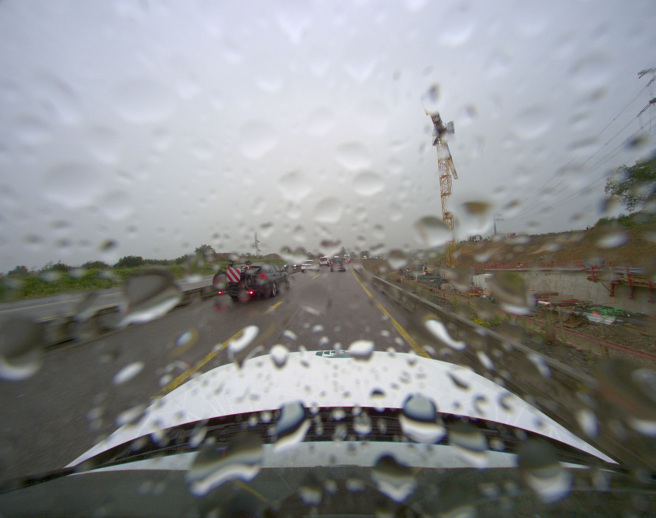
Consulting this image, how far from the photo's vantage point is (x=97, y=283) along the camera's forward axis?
20.5 metres

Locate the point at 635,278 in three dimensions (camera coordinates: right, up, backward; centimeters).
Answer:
(3223, -218, -2615)

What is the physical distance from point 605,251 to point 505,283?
45.7 ft

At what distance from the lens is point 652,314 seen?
2522 cm

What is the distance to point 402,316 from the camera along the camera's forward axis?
21.0 feet

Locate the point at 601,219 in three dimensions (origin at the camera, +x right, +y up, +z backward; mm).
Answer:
(78681, 11087, -71776)

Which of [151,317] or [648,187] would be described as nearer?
[151,317]

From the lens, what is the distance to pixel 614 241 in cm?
3724

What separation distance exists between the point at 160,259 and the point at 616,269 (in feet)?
145

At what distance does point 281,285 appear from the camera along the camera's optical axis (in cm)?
897

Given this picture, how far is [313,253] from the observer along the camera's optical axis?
1077 inches

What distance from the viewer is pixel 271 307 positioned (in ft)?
28.6

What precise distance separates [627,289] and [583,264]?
31.8 feet

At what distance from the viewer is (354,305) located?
798cm

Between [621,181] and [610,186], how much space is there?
135 inches

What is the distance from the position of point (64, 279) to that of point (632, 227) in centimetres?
6902

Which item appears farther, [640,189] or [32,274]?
[640,189]

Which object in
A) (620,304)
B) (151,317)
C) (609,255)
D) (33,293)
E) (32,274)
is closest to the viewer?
(151,317)

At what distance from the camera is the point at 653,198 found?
4137 cm

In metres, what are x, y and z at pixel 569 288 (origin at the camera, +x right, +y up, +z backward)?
(34.05, -4.38, -35.30)

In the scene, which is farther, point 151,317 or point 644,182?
point 644,182

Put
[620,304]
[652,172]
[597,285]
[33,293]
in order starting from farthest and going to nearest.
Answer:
[652,172] > [597,285] > [620,304] > [33,293]

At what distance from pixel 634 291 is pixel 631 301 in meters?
1.19
